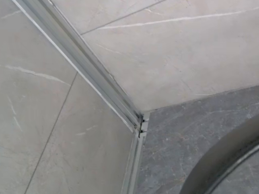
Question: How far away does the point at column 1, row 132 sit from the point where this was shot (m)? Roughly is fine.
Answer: Roughly 0.43 meters

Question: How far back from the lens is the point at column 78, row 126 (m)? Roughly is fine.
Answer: Roughly 0.56 meters

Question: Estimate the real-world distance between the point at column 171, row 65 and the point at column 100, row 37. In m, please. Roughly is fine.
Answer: Roughly 0.15 meters

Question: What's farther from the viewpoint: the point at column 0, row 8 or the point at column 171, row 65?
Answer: The point at column 171, row 65

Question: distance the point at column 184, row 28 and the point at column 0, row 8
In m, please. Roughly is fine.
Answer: Roughly 0.31 meters

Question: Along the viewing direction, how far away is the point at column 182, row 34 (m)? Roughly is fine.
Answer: Roughly 0.51 meters

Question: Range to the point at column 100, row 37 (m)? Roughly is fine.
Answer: Roughly 0.56 meters

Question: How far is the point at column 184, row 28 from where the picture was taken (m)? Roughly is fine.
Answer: Roughly 0.50 meters

